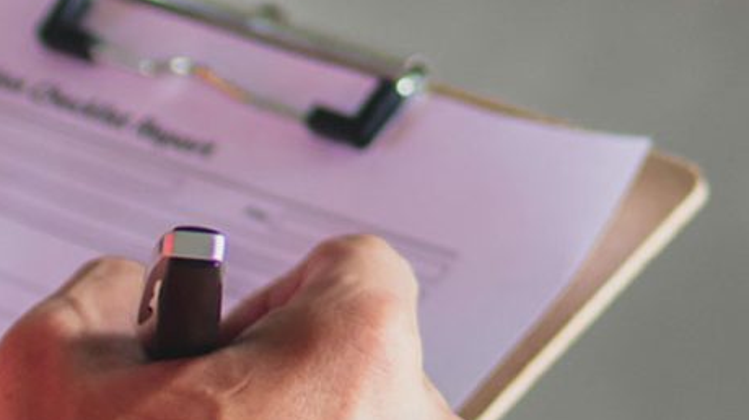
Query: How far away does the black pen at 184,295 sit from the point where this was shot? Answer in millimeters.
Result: Along the camera's viewing axis, the black pen at 184,295 is 487 mm out.
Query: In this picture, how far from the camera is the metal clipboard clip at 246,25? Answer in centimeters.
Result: The metal clipboard clip at 246,25 lies at roughly 60.2 cm from the camera.
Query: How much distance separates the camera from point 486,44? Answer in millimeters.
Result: From the lens, point 486,44 is about 1010 mm away.
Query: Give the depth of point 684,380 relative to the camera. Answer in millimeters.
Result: The camera sees point 684,380 at a depth of 1034 mm.
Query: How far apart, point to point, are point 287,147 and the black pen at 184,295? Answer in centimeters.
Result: The distance separating point 287,147 and the black pen at 184,295 is roughly 9.7 cm.
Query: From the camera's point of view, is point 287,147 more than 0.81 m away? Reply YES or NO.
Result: NO
